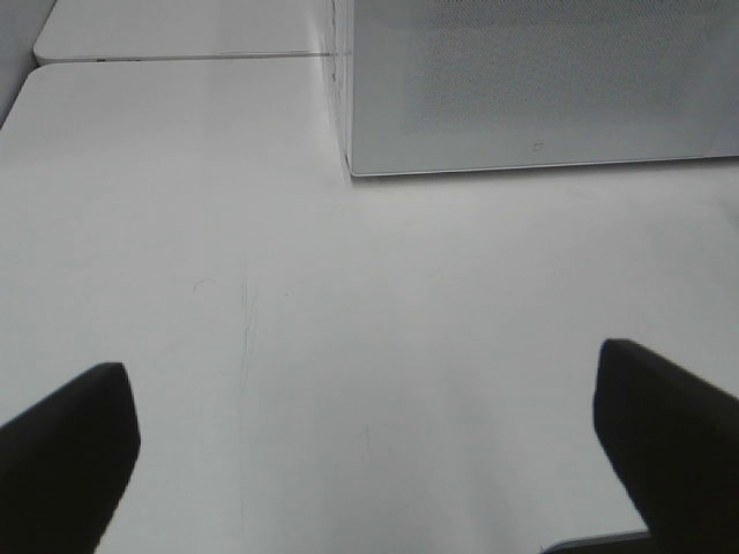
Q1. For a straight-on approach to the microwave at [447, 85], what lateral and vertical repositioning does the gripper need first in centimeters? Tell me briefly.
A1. You'd go 7 centimeters right and 3 centimeters up.

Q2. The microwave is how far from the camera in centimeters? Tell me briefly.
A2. About 48 centimeters from the camera.

